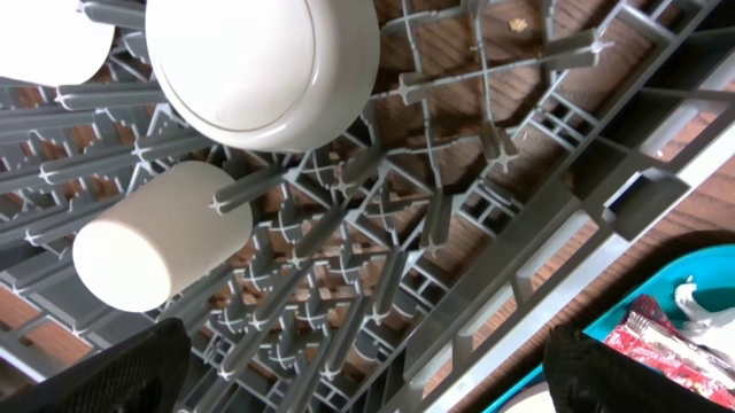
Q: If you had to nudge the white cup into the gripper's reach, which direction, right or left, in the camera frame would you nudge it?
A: right
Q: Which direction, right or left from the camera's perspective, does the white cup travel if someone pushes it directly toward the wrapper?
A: right
